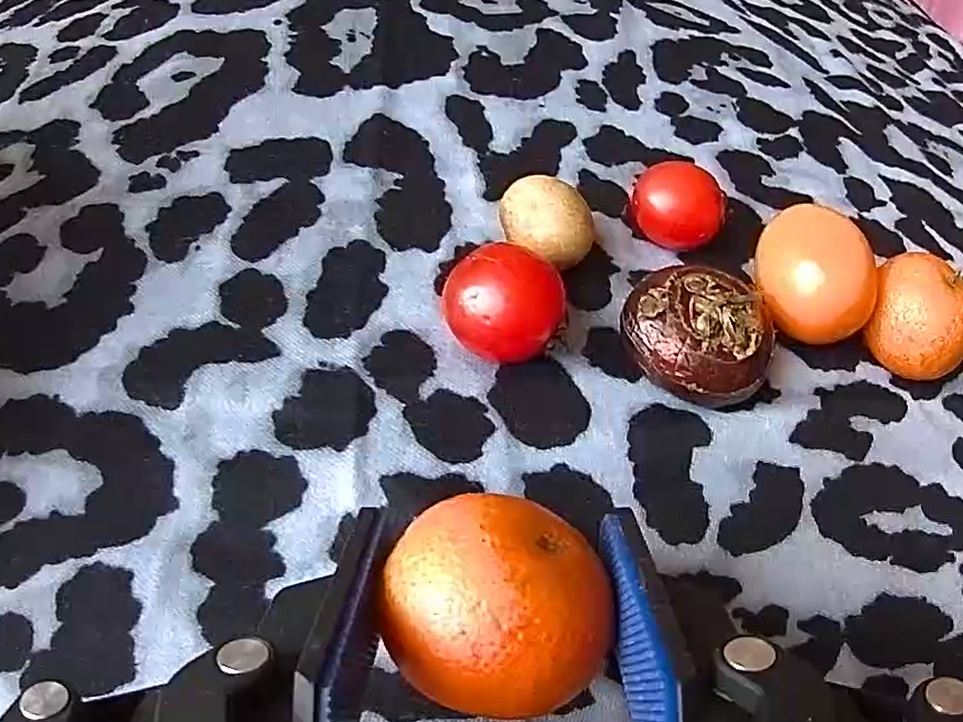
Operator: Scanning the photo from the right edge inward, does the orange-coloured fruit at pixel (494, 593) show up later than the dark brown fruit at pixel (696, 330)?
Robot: yes
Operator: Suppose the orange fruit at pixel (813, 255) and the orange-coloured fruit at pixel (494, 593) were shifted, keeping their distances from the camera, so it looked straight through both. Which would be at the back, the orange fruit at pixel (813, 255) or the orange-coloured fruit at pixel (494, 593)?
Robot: the orange fruit
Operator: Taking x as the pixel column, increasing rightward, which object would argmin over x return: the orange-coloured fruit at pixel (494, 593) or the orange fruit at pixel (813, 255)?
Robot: the orange-coloured fruit
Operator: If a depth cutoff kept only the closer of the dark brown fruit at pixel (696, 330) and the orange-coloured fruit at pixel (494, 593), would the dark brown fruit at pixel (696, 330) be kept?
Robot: no
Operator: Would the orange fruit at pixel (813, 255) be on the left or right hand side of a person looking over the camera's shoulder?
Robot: right
